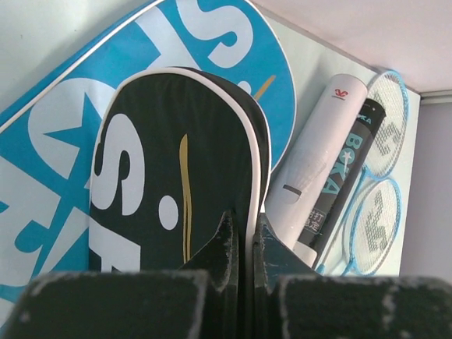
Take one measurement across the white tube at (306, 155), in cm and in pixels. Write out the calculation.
Real span ≈ 6.2 cm
Opposite edges: (292, 148), (331, 167)
Span in pixels = √((331 - 292)² + (167 - 148)²) = 43 px
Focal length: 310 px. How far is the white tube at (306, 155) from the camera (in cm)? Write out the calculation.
Depth = focal length × real span / span in pixels = 310 × 6.2 / 43 = 44.7 cm
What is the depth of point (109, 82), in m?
0.276
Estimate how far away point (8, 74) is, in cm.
23.7
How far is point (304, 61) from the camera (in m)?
0.465
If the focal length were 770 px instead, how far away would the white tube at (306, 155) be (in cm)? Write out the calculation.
Depth = focal length × real span / span in pixels = 770 × 6.2 / 43 = 111.0 cm
